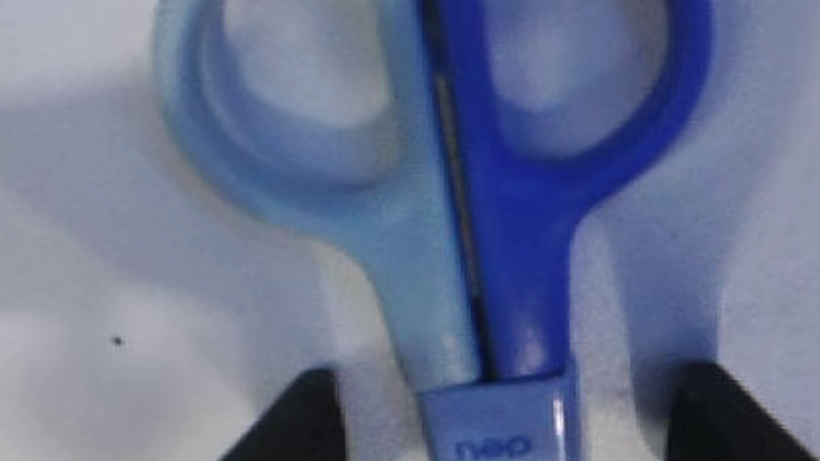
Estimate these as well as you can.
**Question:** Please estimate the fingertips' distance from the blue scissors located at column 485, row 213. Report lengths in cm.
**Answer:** About 2.9 cm.

